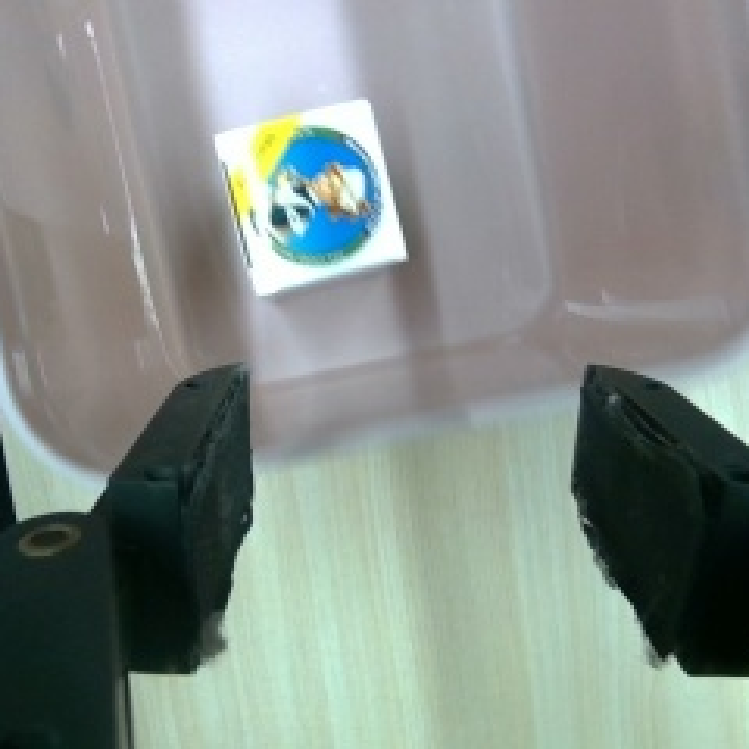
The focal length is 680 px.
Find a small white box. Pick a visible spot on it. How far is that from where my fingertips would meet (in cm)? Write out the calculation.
Where the fingertips would meet: at (408, 413), depth ≈ 11.2 cm
Small white box: at (304, 160), depth ≈ 21.8 cm
Ahead = object depth - fingertip depth = 21.8 - 11.2 = 10.6 cm
Right of the fingertips ≈ -2.5 cm
Down from the fingertips ≈ -7.5 cm
Straight-line distance = √(ahead² + right² + down²) = √(10.6² + (-2.5)² + (-7.5)²) = 13.2 cm
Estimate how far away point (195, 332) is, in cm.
25.3
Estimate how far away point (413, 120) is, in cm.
24.9
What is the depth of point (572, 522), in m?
0.265
